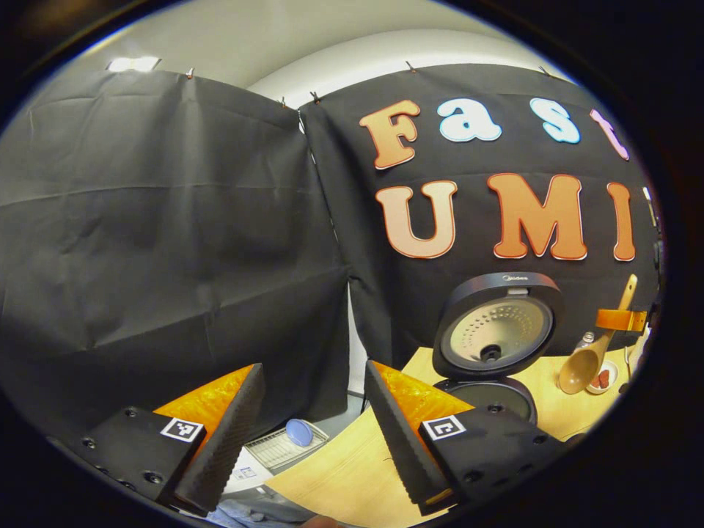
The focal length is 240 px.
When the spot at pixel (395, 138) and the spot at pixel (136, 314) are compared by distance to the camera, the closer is the spot at pixel (136, 314).
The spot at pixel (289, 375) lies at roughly 838 millimeters from the camera.
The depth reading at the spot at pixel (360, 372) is 1302 millimeters.
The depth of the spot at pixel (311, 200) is 1019 millimeters.
